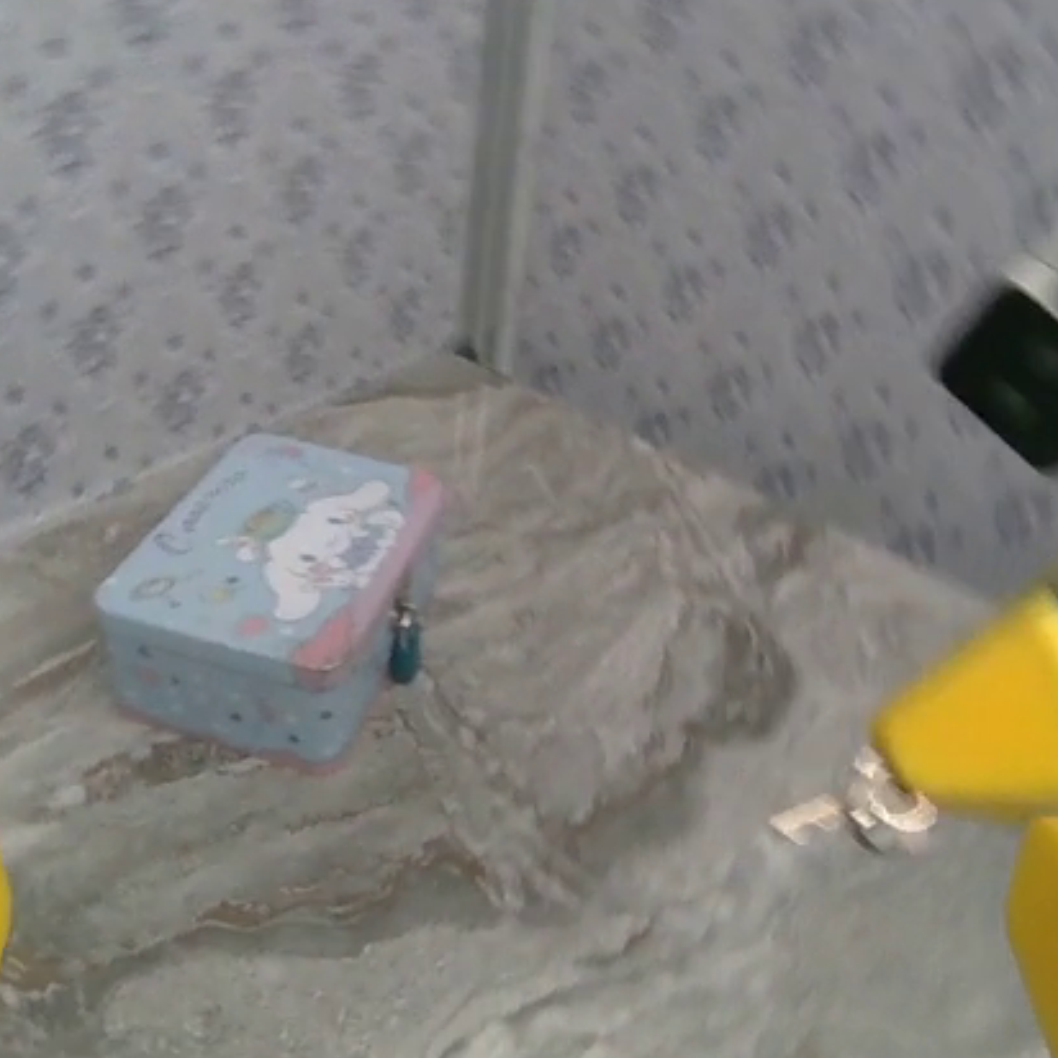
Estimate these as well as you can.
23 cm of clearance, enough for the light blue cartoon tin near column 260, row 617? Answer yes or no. yes
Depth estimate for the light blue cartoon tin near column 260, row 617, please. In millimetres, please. 475
